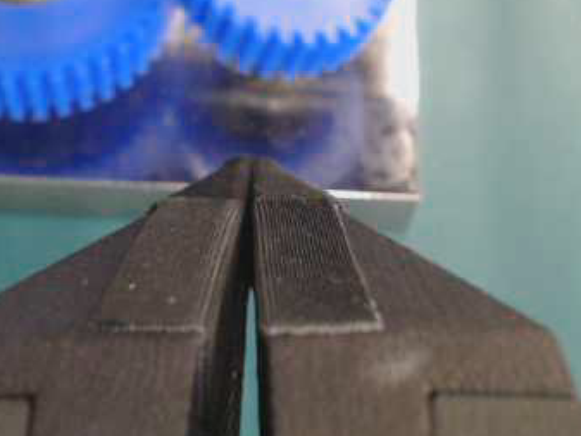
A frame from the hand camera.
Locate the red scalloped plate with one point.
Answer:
No red scalloped plate visible
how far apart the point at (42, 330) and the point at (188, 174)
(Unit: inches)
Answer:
7.8
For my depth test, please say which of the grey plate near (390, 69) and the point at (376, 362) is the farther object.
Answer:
grey plate near (390, 69)
